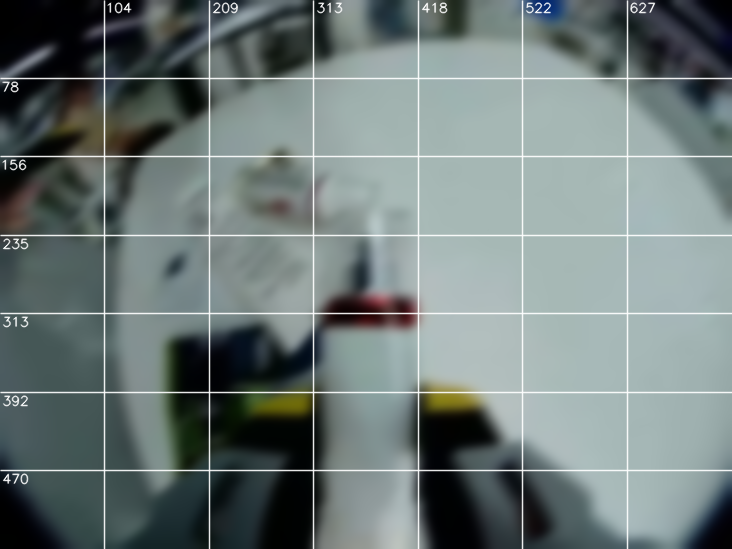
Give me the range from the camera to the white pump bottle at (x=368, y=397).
90 mm
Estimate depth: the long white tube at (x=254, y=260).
171 mm
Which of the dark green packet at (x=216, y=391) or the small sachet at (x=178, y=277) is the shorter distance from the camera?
the dark green packet
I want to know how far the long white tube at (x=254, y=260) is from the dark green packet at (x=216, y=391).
95 mm
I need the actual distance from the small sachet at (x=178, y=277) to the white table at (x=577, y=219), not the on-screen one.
358 mm
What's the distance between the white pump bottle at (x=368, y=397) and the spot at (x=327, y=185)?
142 mm
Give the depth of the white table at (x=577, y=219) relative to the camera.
178 mm
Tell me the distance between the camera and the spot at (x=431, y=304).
163 mm
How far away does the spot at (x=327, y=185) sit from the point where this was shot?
179 mm
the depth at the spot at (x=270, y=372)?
151 mm
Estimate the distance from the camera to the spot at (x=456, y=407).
83 mm
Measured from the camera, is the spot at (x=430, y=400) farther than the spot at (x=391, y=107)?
no
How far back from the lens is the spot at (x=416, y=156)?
222 mm
